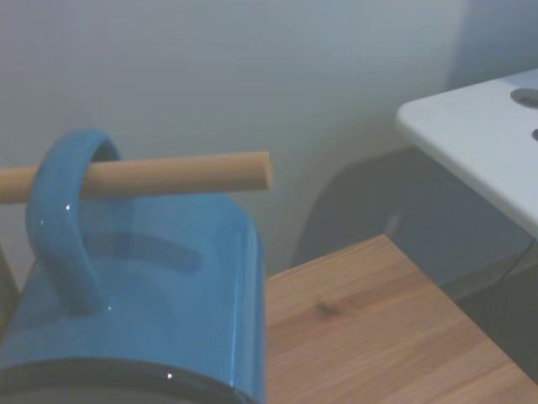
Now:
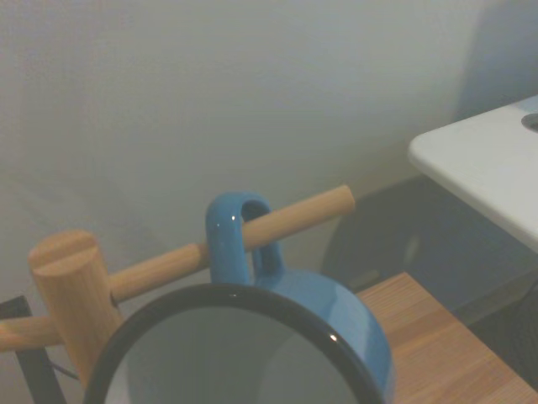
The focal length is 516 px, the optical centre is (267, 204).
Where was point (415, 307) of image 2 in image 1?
[391, 268]
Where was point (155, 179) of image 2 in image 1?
[135, 128]
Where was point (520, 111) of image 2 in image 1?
[509, 85]
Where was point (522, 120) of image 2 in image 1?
[511, 94]
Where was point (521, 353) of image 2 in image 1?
[492, 332]
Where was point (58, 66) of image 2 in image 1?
out of view
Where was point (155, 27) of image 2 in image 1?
out of view
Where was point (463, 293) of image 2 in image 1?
[440, 271]
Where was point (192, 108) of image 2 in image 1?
[177, 55]
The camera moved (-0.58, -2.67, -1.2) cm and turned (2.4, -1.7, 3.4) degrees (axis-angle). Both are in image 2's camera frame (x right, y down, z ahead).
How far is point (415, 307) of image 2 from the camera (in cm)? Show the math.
Match in image 1: (391, 268)
Lens distortion: small
With the camera's turn undone = (391, 268) rotated by (-2.4, 1.7, -3.4) degrees = (412, 283)
Parallax in y = 283 - 307 = -24 px
Pixels from centre = 283 - 204 = 79 px
Depth = (focal length * move down - pixels from centre * move ahead) / parallax = (516 * (-2.67) - 79 * (-1.2)) / (-24) = (-1377.72 - (-94.8)) / (-24) = -1282.92 / (-24) = 53.5 cm
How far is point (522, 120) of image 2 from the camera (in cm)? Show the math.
Match in image 1: (511, 94)
Lens distortion: small
With the camera's turn undone = (511, 94) rotated by (-2.4, 1.7, -3.4) degrees = (521, 100)
Parallax in y = 100 - 120 = -20 px
Pixels from centre = 100 - 204 = -104 px
Depth = (focal length * move down - pixels from centre * move ahead) / parallax = (516 * (-2.67) - (-104) * (-1.2)) / (-20) = (-1377.72 - 124.8) / (-20) = -1502.52 / (-20) = 75.1 cm
